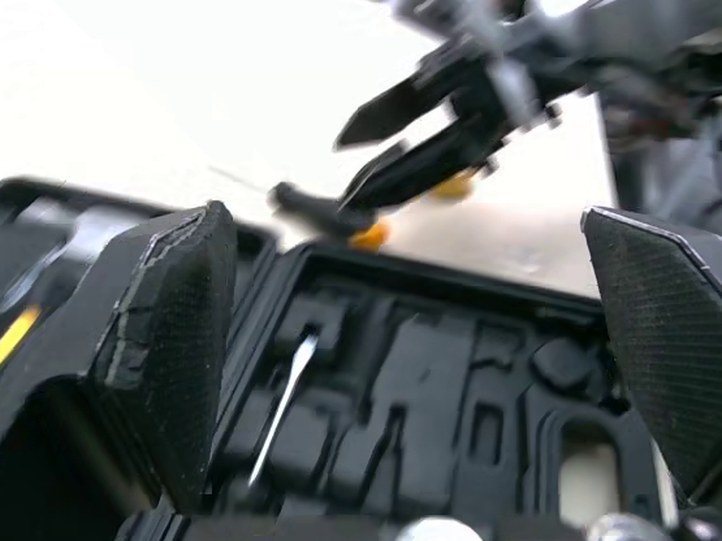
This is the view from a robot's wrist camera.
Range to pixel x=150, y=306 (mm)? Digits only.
62
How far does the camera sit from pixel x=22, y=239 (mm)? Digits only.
302
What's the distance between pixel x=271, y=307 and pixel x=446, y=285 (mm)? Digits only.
96
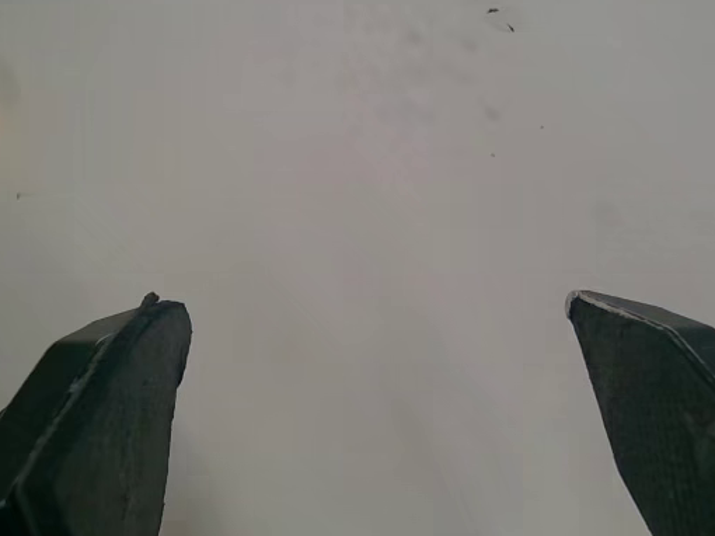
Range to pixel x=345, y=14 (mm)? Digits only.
232
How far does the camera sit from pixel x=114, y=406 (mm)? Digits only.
68
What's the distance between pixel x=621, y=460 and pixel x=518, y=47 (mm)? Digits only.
198
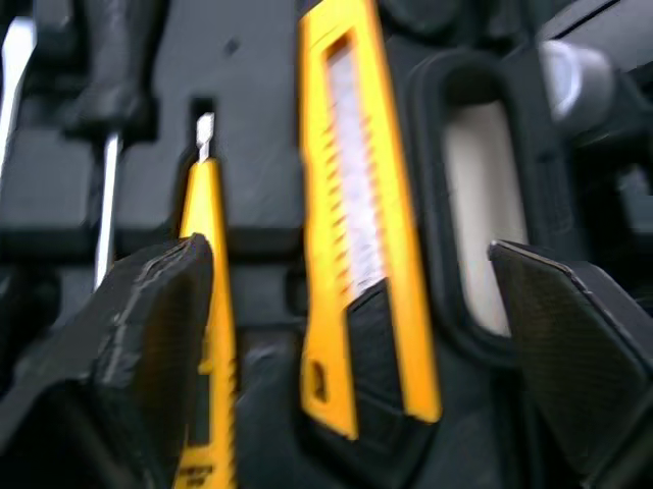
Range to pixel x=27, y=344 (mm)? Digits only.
105
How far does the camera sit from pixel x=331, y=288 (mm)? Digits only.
116
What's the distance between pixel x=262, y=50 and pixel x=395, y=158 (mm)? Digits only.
61
